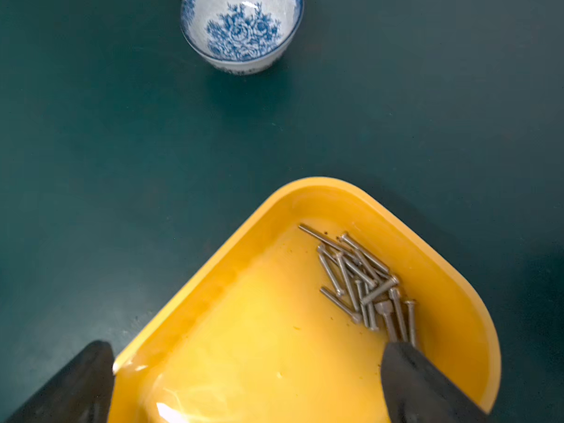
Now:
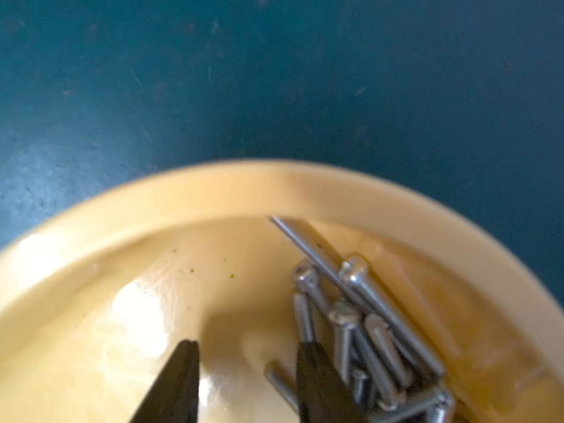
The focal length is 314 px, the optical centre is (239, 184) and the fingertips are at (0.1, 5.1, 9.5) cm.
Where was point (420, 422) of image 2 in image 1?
[387, 295]
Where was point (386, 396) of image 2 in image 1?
[369, 287]
